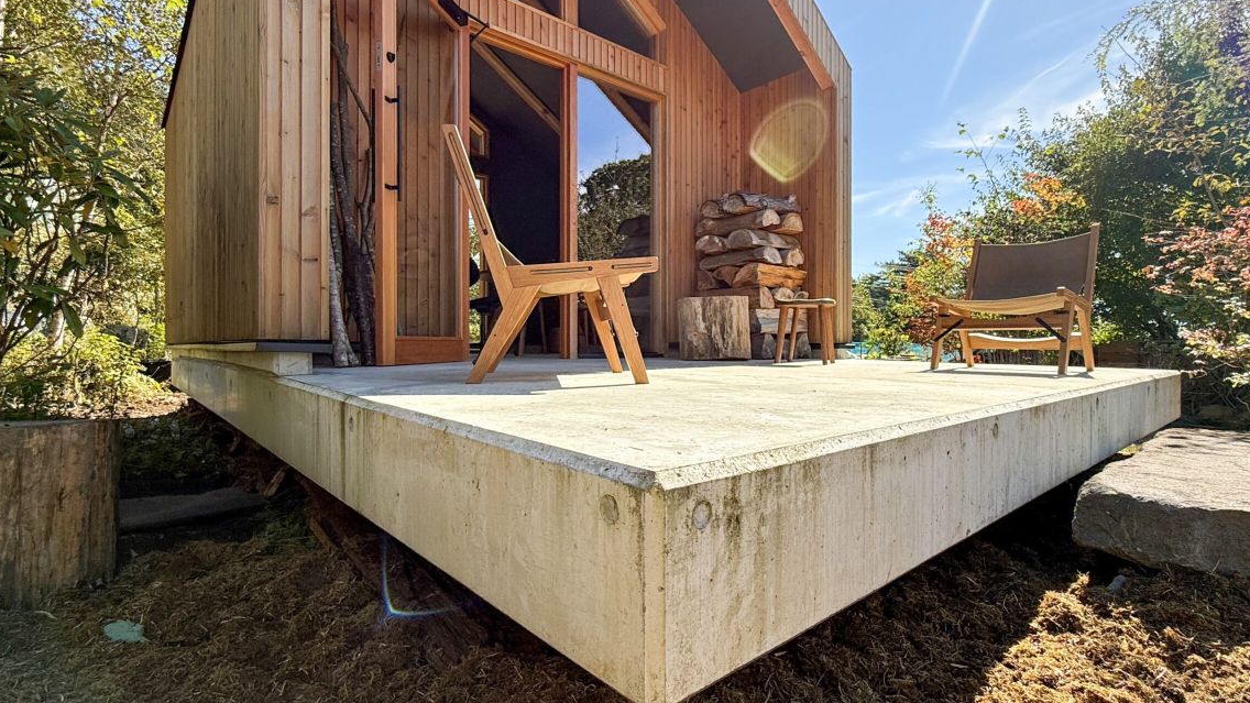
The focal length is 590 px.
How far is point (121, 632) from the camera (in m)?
1.67
